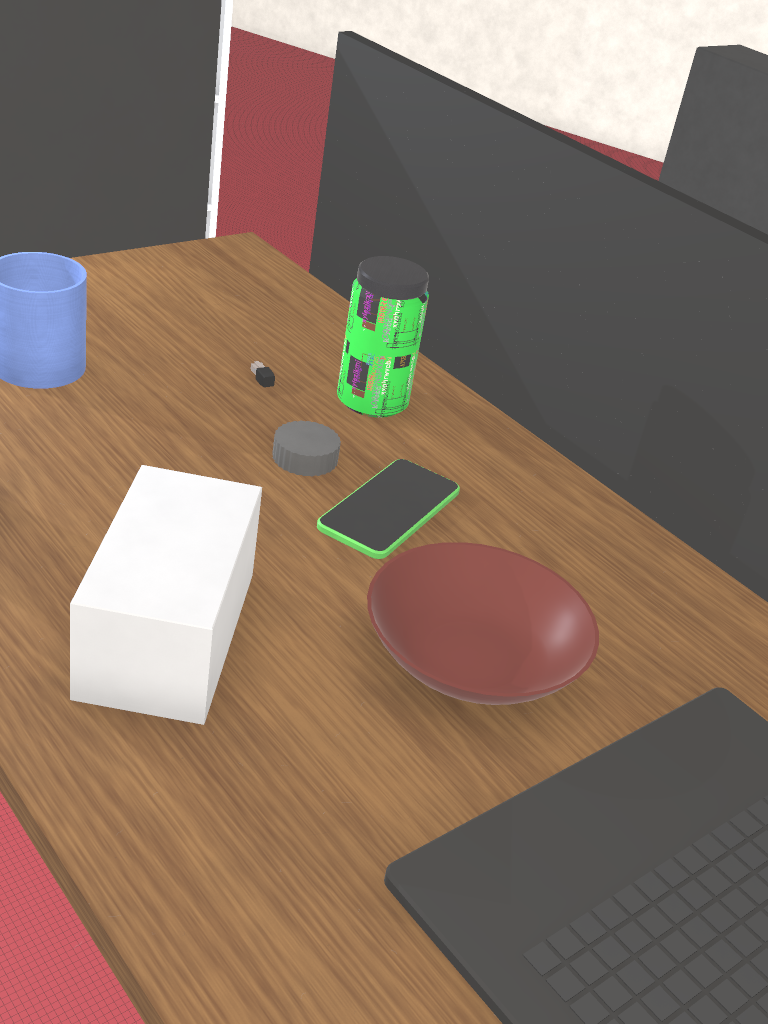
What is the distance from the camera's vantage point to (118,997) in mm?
1361

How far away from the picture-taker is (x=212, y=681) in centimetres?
80.7

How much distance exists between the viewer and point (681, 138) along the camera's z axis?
12.439 feet

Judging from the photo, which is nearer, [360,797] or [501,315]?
[360,797]

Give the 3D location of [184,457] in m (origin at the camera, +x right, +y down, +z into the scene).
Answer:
(-0.177, -0.048, 1.065)

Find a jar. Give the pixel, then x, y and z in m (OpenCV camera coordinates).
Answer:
(383,336), at (0.000, -0.163, 1.116)

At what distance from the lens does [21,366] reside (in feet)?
3.636

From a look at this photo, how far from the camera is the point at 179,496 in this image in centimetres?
86.8

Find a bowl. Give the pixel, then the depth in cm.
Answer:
[482, 622], 93.2 cm

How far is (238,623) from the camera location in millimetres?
895

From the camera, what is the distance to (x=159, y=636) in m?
0.765

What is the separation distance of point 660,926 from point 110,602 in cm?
39.0

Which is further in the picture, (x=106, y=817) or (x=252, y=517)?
(x=252, y=517)

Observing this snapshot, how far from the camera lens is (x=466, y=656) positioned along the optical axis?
0.897 m

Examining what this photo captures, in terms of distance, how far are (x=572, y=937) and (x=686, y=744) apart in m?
0.199

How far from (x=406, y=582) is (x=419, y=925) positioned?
0.957ft

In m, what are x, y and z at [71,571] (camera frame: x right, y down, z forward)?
(-0.238, 0.045, 0.914)

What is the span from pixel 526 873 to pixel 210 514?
0.328 metres
